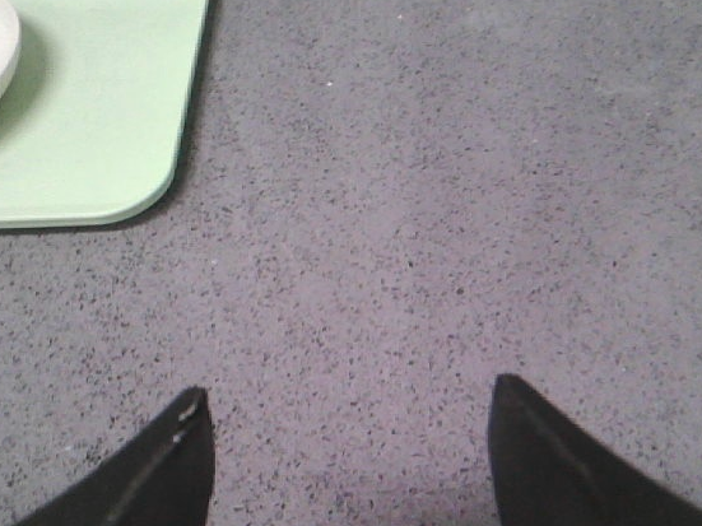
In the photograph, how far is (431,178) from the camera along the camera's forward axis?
0.33 meters

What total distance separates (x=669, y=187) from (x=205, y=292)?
0.23 metres

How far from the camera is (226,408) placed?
0.26m

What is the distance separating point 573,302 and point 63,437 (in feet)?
0.72

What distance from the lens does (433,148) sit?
342 millimetres

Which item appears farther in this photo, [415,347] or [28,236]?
[28,236]

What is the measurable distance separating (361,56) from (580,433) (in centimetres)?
33.9

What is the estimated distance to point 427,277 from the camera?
0.29m

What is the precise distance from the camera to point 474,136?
346 millimetres

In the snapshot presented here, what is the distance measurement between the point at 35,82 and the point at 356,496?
318 millimetres

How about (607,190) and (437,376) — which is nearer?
(437,376)

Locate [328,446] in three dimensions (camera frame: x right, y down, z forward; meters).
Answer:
(-0.009, 0.071, 0.245)

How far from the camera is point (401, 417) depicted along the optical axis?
0.25 meters

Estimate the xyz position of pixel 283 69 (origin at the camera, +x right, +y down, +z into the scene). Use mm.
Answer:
(-42, -120, 389)

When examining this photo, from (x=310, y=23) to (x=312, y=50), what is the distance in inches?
1.18

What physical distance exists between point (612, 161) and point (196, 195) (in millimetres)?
218

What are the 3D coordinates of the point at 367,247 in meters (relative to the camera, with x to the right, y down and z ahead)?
(0.008, -0.007, 0.302)

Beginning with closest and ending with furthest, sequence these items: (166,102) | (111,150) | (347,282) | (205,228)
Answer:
(347,282), (205,228), (111,150), (166,102)

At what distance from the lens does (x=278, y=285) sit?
0.953ft

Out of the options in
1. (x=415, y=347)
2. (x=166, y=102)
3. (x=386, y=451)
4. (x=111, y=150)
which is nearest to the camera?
(x=386, y=451)

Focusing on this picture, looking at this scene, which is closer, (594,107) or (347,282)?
(347,282)

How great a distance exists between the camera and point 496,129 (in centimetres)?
34.9

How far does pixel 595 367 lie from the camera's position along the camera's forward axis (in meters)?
0.26
